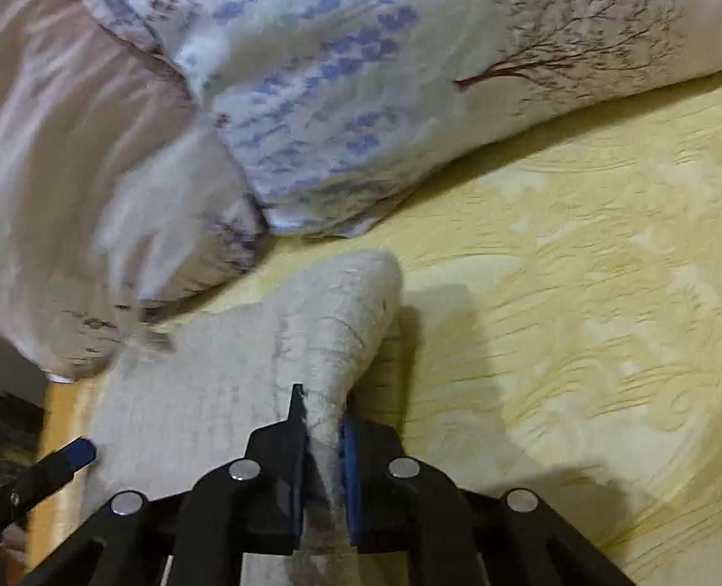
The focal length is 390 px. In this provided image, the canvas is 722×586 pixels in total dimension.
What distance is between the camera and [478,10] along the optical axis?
0.13 metres

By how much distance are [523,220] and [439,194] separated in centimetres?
5.6

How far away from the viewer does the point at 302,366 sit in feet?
0.39

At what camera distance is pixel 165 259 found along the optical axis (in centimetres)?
26.8

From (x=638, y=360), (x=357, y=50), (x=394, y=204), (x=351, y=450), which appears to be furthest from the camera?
(x=394, y=204)

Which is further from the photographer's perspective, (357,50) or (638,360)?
(357,50)

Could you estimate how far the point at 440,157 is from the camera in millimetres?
201

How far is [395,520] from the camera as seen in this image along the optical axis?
0.223 ft

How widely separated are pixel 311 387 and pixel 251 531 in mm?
52

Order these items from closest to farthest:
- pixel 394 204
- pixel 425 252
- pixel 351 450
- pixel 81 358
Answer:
pixel 351 450 → pixel 425 252 → pixel 394 204 → pixel 81 358

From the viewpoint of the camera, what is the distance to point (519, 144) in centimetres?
20.1

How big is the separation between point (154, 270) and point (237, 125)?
0.476 feet

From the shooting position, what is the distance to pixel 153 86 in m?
0.21

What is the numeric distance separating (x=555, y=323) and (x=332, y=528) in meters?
0.12

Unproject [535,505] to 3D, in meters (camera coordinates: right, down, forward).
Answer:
(0.037, 0.043, 0.064)

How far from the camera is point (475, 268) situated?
7.12 inches

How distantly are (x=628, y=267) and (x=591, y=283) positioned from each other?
0.77 inches

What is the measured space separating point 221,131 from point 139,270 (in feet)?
0.47

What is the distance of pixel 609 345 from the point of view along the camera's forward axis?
13.0 centimetres

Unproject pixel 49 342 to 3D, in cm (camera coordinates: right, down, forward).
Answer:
(-35.0, 5.4, 33.0)

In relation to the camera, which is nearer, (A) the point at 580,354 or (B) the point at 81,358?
(A) the point at 580,354

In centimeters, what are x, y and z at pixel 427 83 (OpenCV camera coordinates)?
(3.3, -10.0, 16.3)
